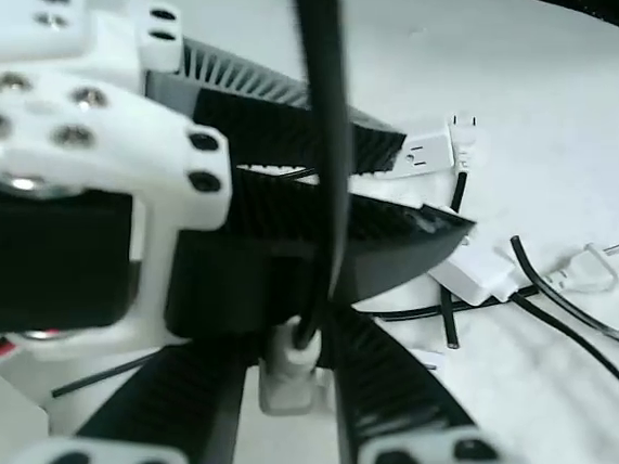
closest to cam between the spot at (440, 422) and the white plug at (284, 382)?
spot at (440, 422)
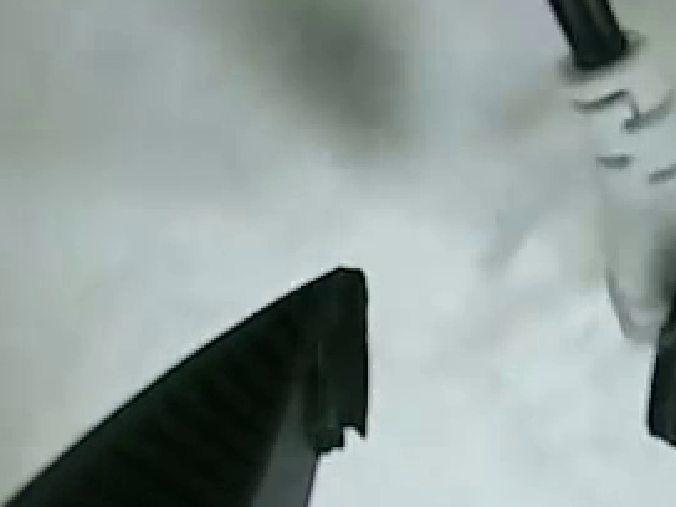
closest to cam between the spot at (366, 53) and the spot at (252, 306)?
spot at (366, 53)
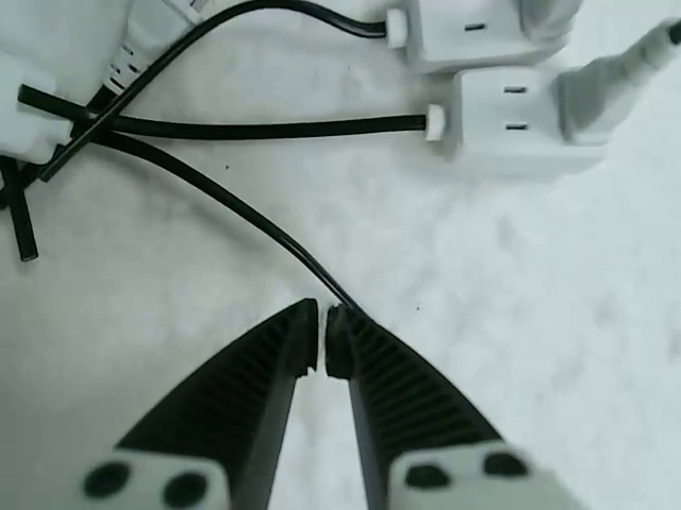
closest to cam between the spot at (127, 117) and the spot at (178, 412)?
spot at (178, 412)
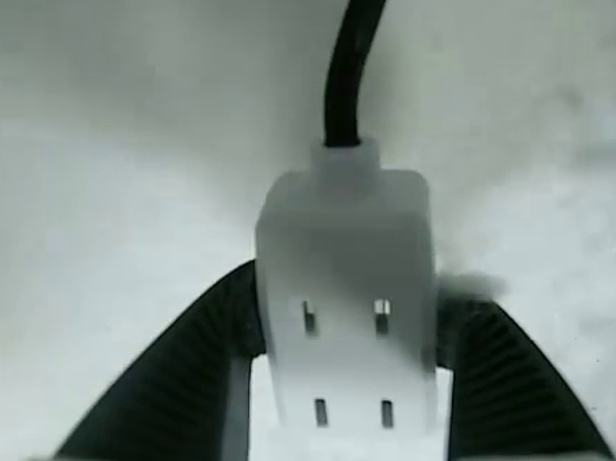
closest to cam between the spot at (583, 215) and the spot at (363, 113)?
spot at (363, 113)
